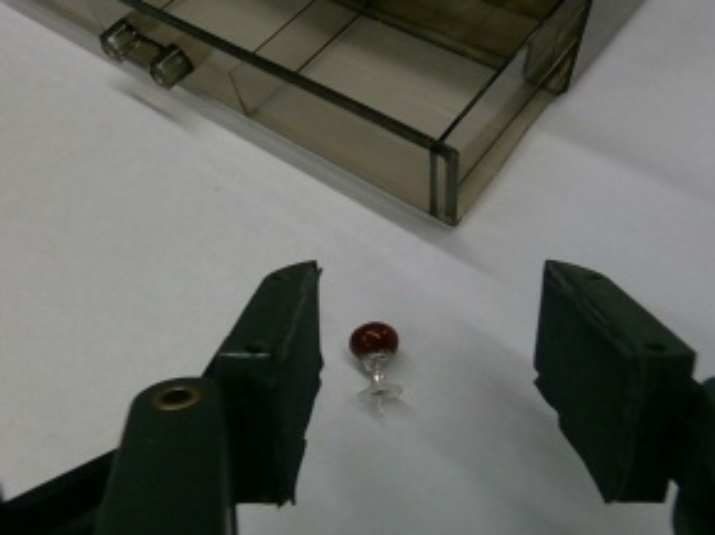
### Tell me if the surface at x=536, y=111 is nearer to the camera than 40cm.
Yes

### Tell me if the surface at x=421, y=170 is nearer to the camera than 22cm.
Yes

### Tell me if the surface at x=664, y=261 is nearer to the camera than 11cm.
No

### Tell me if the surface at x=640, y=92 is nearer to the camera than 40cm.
Yes

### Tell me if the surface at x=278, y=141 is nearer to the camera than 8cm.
No

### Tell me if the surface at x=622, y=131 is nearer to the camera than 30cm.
Yes

